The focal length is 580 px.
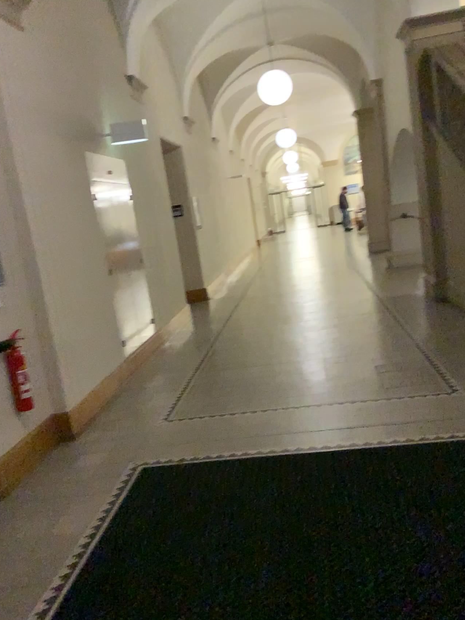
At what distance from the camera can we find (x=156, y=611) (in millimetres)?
2206

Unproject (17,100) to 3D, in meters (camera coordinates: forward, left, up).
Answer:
(4.10, 1.54, 1.50)

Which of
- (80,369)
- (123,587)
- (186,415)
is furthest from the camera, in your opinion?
(80,369)

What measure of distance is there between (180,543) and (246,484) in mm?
590

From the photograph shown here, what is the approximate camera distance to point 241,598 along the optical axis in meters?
2.22

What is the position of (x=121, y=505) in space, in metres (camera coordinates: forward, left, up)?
(3.07, 0.59, -1.04)

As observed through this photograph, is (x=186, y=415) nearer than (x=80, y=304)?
Yes

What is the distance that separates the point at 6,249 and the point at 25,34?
1710 mm

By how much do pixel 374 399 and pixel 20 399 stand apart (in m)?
2.40

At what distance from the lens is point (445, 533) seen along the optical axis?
8.00ft

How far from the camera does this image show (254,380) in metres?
4.92

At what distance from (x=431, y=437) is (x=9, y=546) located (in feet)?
7.66

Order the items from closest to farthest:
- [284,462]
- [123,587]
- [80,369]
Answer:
[123,587] < [284,462] < [80,369]

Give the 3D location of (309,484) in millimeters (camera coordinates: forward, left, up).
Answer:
(3027, -399, -907)

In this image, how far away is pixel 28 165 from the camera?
4165mm

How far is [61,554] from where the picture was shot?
267 cm

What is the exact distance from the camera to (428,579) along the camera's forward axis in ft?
7.13

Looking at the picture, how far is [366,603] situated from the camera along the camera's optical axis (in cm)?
209

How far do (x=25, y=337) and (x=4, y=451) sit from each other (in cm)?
81

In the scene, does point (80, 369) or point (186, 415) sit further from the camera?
point (80, 369)

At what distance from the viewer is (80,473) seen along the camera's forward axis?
3563 millimetres

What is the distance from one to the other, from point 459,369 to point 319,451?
162cm
